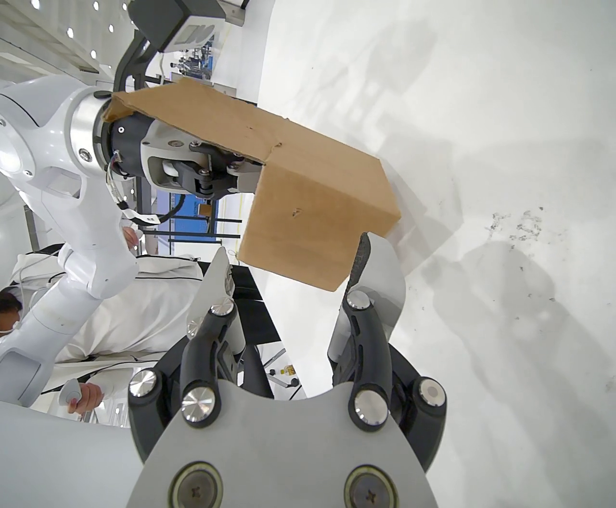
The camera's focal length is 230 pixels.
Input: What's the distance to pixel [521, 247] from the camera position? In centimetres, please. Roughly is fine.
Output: It's about 11 centimetres away.
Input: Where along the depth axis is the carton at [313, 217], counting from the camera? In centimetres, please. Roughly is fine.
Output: The depth is 14 centimetres.
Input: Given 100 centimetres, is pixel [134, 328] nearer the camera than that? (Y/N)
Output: Y.
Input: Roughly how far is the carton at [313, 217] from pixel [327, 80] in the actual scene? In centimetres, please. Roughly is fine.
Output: I get 23 centimetres.
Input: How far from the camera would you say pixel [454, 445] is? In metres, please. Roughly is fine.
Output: Roughly 0.13 metres from the viewpoint.
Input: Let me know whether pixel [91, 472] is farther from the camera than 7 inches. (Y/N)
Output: Y.
